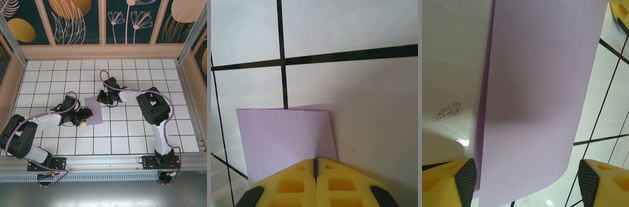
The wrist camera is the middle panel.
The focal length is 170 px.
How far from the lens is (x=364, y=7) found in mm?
66

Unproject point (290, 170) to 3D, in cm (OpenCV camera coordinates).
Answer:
(-1.1, 3.0, 7.5)

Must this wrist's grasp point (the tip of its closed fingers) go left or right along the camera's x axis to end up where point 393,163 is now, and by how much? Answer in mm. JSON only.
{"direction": "right", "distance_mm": 31}

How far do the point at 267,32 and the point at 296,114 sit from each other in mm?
53

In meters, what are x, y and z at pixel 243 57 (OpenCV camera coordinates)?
(-0.053, -0.033, 0.125)

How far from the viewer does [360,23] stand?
68 millimetres

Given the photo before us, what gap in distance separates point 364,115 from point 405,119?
1.6cm

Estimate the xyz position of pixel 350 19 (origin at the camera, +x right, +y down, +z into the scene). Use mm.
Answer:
(15, -34, 70)

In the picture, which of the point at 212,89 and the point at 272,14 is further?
the point at 212,89

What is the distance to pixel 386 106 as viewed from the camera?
0.220 ft

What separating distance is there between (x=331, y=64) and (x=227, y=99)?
0.12 m

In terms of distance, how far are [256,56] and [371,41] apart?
78mm

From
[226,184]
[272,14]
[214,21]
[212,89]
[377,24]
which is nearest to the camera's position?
[377,24]

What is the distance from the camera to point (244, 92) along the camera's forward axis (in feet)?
0.43

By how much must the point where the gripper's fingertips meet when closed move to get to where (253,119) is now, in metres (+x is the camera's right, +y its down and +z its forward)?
(-0.048, -0.023, 0.037)

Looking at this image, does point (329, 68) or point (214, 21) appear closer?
point (329, 68)

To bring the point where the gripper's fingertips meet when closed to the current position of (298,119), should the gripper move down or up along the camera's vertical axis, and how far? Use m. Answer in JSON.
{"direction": "up", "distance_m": 0.026}

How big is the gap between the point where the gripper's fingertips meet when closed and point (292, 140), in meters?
0.02

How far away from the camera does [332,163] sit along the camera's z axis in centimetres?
8.1

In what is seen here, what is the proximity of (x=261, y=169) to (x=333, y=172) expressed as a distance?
0.275 ft

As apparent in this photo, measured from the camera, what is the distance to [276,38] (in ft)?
0.32

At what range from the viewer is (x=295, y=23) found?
0.09 m

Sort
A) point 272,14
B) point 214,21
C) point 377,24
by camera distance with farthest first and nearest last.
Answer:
point 214,21
point 272,14
point 377,24

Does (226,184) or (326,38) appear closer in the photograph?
(326,38)

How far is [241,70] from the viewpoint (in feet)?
0.42

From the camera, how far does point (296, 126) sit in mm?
101

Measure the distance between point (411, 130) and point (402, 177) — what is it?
0.02 m
